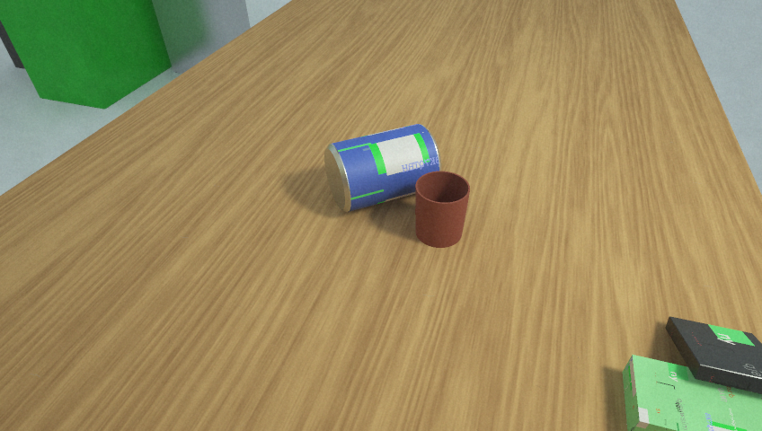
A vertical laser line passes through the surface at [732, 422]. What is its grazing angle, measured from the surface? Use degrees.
90
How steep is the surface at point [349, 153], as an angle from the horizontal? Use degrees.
19
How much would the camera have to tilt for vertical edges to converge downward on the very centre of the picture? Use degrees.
50
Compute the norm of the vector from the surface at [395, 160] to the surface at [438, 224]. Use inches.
3.2
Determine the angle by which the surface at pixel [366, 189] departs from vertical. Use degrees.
7
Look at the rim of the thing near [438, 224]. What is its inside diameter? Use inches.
1.9
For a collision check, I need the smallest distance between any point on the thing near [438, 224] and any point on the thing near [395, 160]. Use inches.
0.8
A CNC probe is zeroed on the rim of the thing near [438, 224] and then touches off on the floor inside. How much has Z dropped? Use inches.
2.2
